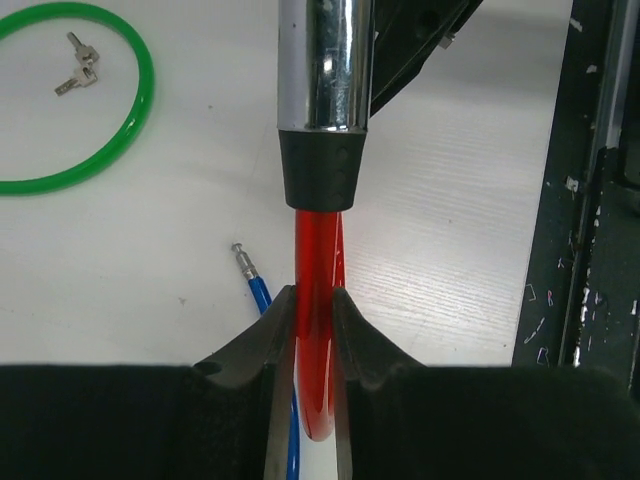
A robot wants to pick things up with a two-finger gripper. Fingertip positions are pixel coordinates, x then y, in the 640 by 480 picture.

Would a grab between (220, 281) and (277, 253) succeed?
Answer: Yes

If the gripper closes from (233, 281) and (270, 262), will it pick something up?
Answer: Yes

